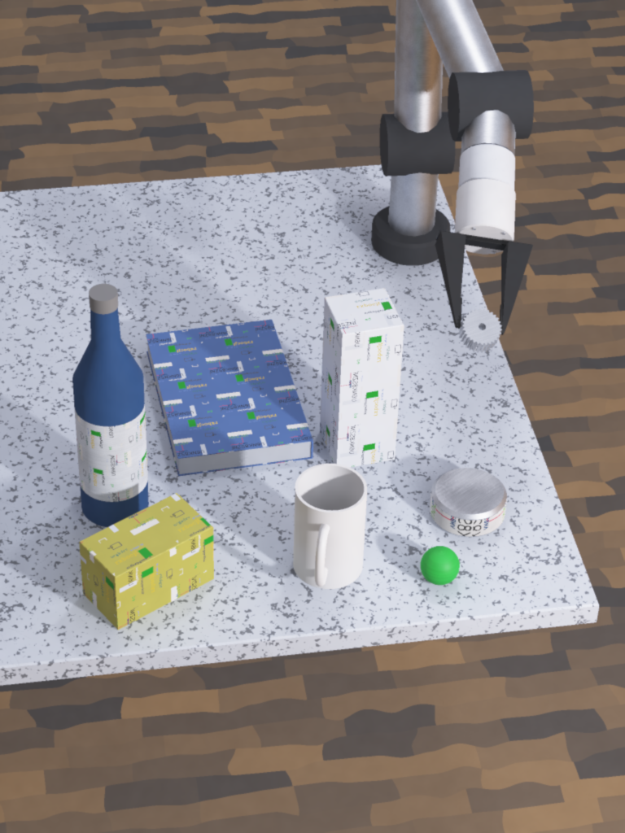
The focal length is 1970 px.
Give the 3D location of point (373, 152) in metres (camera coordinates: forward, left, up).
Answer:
(4.195, -0.129, 0.562)

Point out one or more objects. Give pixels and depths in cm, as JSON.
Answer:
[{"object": "gear", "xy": [479, 330], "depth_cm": 214.3}, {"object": "book", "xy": [228, 398], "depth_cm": 233.4}]

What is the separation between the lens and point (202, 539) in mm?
2094

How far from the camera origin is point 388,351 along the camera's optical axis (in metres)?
2.189

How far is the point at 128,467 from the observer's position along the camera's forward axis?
7.058ft

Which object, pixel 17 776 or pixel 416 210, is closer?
pixel 416 210

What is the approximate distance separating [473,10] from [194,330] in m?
0.511

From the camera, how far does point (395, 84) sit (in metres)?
2.478

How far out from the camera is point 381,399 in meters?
2.232

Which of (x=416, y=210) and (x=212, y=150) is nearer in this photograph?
(x=416, y=210)

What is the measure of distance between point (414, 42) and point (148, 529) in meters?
0.739

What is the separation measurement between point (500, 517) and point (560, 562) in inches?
3.31

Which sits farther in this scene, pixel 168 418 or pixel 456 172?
pixel 456 172

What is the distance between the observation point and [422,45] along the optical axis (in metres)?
2.433

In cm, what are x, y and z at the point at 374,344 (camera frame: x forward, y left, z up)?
(217.6, -6.9, 7.9)

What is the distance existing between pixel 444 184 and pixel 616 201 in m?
0.357

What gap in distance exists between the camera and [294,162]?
415.9 centimetres

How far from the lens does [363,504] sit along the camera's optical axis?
208.7 centimetres
